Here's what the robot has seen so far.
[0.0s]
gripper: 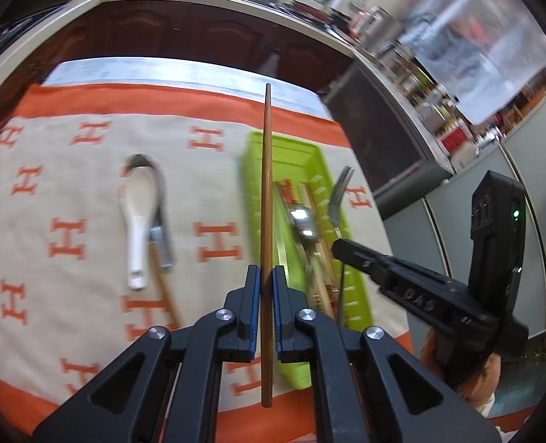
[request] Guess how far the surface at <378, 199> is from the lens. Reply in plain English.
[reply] Looks like 28.2 inches.
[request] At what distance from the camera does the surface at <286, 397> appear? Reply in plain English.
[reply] Close to 7.2 inches.
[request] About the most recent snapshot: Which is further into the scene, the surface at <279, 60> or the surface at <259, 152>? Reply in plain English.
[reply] It would be the surface at <279, 60>.
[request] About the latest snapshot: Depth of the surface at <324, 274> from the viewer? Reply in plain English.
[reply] I'd say 10.4 inches.
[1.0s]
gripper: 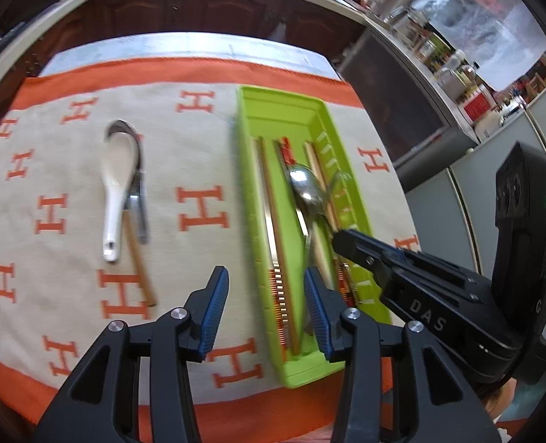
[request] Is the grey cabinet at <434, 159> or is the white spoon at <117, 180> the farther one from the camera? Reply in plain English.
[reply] The grey cabinet, I'd say.
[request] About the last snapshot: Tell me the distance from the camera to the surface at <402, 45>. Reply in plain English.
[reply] Roughly 22.0 inches from the viewpoint.
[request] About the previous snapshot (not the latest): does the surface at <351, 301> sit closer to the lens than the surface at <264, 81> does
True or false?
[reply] True.
